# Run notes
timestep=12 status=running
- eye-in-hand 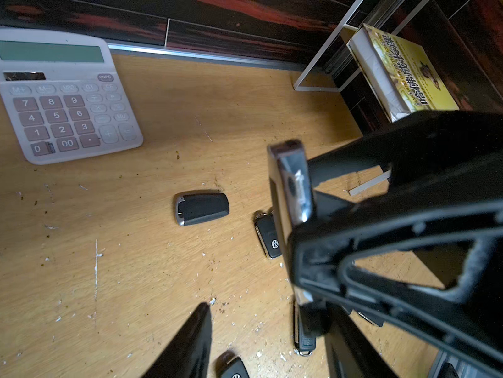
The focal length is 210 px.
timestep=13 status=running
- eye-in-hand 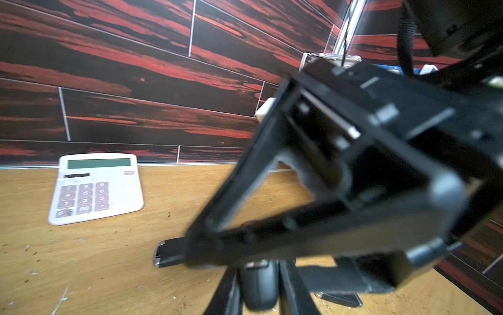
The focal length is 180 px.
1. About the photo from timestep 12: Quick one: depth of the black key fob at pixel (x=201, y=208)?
11.9 in
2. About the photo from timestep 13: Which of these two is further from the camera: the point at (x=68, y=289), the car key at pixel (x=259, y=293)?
the point at (x=68, y=289)
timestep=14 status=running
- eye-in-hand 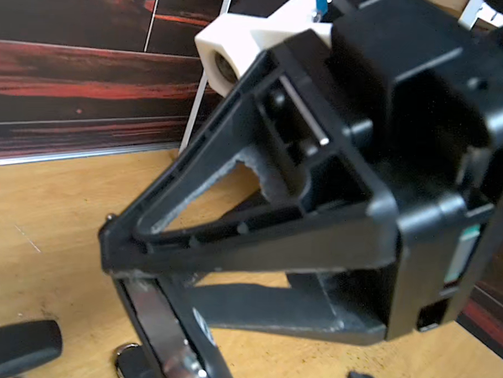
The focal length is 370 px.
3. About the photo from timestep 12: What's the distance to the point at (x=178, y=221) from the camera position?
11.4 in
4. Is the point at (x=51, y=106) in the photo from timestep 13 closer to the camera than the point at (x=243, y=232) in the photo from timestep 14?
nope
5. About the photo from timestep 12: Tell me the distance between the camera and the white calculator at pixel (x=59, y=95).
10.7 in
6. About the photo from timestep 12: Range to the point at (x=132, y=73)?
13.9 in
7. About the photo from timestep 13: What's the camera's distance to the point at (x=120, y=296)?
8.5 in
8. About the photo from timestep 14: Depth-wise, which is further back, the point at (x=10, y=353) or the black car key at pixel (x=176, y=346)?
the point at (x=10, y=353)
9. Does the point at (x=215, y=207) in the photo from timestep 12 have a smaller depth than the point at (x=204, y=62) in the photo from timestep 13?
yep
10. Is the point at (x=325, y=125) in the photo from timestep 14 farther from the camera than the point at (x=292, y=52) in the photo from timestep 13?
nope
